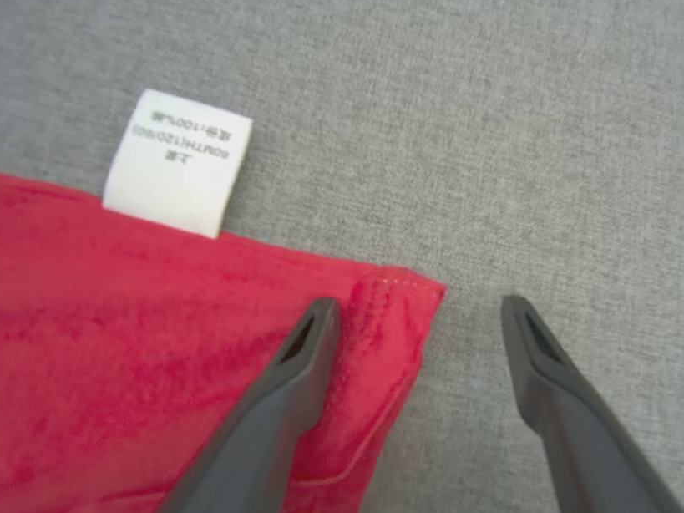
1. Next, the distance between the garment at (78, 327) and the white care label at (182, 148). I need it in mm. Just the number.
49
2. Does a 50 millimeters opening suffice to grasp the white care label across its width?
yes
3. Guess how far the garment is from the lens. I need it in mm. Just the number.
86
